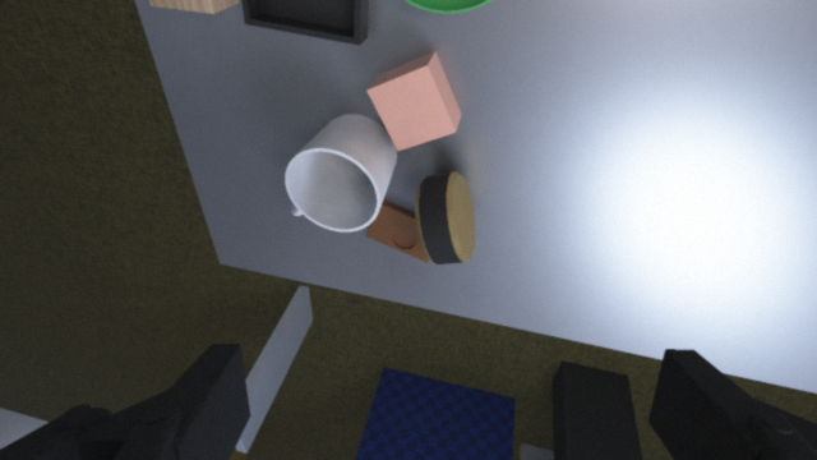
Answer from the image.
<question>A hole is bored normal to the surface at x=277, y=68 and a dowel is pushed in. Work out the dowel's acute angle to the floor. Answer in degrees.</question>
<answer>about 90 deg</answer>
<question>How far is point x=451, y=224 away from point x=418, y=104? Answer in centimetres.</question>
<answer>about 10 centimetres</answer>
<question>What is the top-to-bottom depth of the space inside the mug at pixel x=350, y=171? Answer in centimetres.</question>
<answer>about 7 centimetres</answer>
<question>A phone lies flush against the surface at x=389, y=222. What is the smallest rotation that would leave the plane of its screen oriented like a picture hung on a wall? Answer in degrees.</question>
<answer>about 90 deg</answer>
